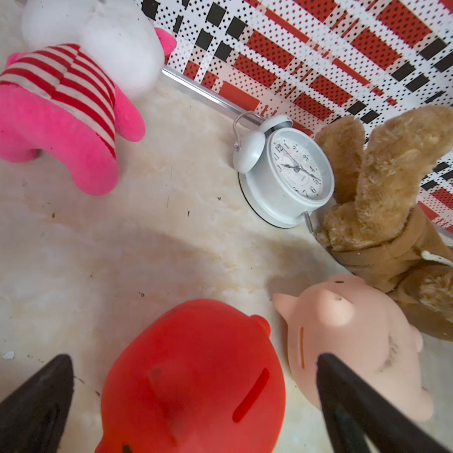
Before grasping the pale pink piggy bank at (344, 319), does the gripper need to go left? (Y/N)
N
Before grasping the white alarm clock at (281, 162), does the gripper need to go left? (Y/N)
N
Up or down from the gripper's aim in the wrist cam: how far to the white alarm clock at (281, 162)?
up by 1.1 cm
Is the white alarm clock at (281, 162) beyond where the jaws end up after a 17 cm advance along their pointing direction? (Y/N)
Y
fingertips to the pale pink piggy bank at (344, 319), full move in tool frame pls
right by 12.4 cm / down by 7.1 cm / forward by 9.0 cm
